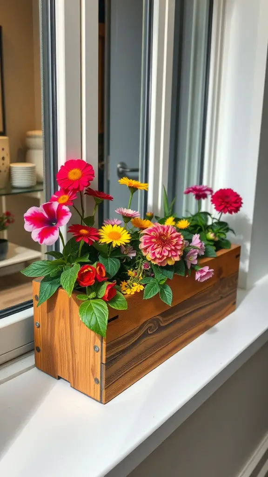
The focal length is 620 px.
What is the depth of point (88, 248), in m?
1.18
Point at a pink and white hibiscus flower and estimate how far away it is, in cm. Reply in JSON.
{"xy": [46, 221], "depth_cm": 109.4}
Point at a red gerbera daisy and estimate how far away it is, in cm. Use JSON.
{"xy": [75, 174], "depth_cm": 113.4}
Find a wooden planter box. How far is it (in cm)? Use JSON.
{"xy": [130, 330], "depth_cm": 113.8}
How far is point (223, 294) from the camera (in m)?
1.45
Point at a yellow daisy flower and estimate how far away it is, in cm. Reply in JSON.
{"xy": [114, 235], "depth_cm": 113.6}
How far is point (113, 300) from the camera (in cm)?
108.7
